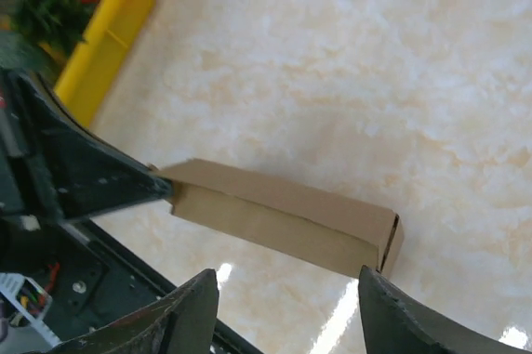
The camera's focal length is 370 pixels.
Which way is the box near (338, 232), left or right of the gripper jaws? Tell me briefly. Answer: Right, I think.
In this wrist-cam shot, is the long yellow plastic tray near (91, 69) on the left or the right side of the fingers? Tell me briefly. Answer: Left!
